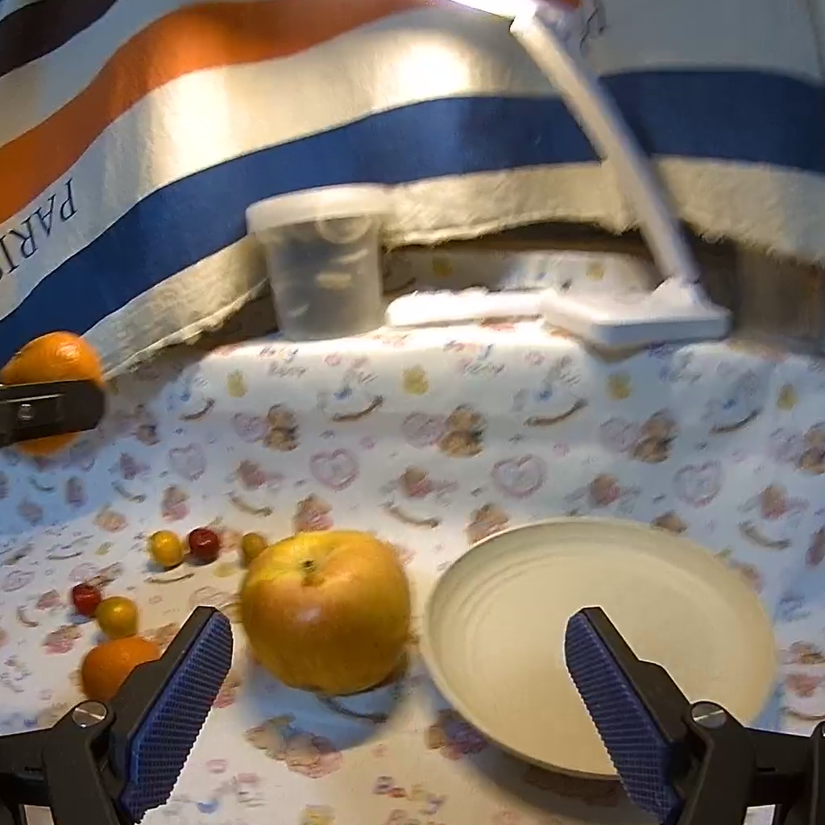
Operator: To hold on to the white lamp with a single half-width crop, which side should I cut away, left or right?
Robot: left
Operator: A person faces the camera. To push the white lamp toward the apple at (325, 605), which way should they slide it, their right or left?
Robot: right
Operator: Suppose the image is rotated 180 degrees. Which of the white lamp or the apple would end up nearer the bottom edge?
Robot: the white lamp
